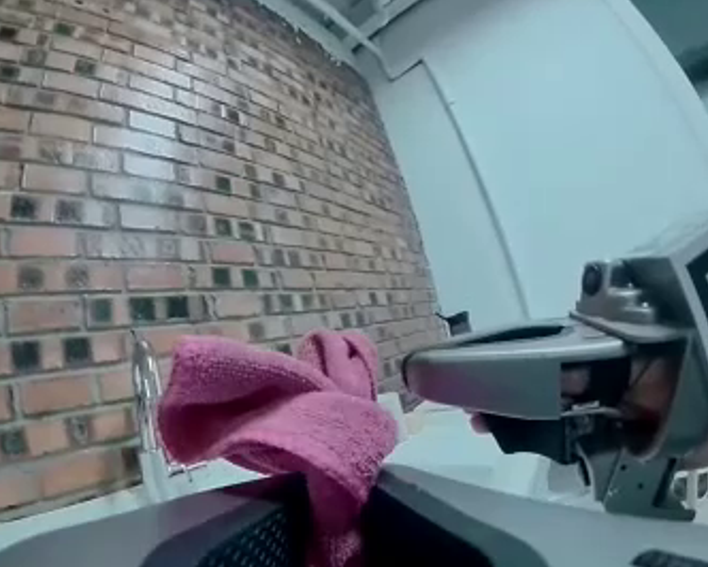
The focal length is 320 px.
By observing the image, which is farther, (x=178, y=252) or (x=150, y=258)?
(x=178, y=252)

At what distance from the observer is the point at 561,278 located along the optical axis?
4.195ft

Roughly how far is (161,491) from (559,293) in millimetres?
1509

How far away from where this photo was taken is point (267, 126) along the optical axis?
94.2 centimetres

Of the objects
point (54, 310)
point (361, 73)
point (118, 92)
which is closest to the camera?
point (54, 310)

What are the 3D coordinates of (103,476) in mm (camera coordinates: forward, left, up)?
(353, 379, -288)

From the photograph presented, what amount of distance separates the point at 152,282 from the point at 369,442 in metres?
0.581

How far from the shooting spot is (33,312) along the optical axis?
0.348 metres

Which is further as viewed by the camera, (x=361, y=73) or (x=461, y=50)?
(x=361, y=73)

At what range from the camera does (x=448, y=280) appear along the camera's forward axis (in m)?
1.578

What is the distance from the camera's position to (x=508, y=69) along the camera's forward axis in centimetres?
141.6

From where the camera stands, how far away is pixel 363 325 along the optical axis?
1022 millimetres

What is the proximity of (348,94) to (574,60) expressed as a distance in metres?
1.127

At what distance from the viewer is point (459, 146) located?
1.563m

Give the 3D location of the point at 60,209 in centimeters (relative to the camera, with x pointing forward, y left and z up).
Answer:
(41.9, 49.0, 13.7)

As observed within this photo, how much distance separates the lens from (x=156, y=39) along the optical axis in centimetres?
67.4

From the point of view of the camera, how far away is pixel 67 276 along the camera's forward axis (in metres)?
0.405

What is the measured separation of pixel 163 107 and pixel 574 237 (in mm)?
1539

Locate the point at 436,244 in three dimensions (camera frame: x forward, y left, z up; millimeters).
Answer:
(1624, -418, 204)

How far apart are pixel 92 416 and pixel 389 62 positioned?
7.264ft

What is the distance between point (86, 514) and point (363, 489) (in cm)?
50.6

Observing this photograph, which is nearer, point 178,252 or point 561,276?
point 178,252

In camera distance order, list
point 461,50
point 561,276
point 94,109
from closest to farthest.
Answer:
1. point 94,109
2. point 561,276
3. point 461,50
